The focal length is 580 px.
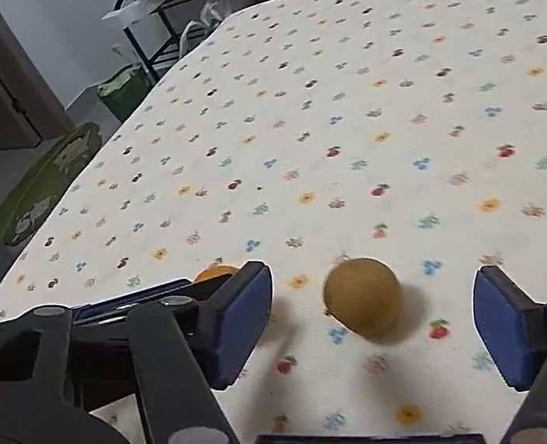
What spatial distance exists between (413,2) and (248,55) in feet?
0.422

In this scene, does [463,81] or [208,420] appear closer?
[208,420]

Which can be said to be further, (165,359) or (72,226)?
(72,226)

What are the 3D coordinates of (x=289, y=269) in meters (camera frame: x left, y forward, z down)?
(-0.006, 0.240, 0.020)

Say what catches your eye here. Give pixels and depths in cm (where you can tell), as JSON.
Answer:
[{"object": "orange", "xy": [218, 273]}, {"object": "brown kiwi", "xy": [362, 296], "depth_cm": 18.5}]

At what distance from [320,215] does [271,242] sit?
0.025 meters

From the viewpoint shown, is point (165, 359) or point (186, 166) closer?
point (165, 359)

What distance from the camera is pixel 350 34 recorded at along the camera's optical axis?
369 millimetres

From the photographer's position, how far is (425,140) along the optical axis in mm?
255

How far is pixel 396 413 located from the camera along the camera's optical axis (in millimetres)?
171

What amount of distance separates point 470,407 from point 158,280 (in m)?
0.164

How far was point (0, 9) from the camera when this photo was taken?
2360 mm

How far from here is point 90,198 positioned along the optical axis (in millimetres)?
376

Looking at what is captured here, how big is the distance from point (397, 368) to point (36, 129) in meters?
2.932

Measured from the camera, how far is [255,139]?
329mm

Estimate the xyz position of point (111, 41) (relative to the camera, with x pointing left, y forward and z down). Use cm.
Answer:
(73.6, 242.0, -76.6)

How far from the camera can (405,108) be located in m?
0.280

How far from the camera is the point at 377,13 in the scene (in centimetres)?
37.4
